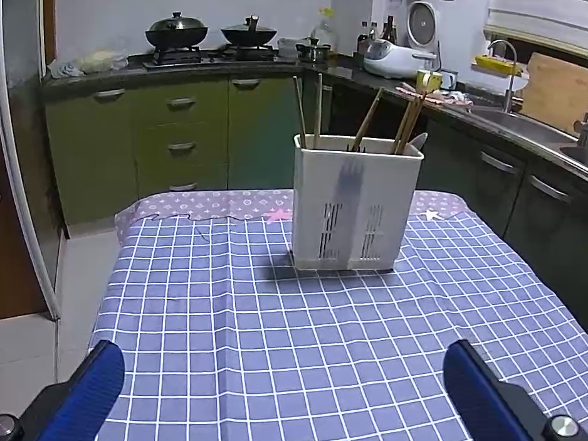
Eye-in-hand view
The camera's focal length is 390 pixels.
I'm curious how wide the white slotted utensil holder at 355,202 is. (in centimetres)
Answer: 14.0 cm
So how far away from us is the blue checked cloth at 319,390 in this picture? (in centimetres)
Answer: 32.9 cm
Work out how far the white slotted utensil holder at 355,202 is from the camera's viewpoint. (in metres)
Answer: 0.434 m
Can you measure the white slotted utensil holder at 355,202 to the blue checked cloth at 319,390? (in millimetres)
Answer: 213 mm
